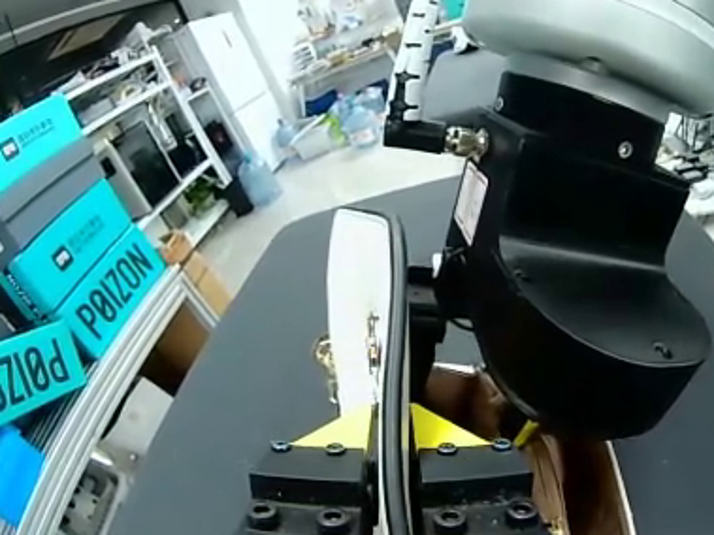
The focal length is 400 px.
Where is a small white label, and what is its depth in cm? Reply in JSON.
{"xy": [473, 189], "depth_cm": 14.0}
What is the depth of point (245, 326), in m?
0.57
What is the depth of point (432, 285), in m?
0.17
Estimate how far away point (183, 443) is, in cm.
41.4
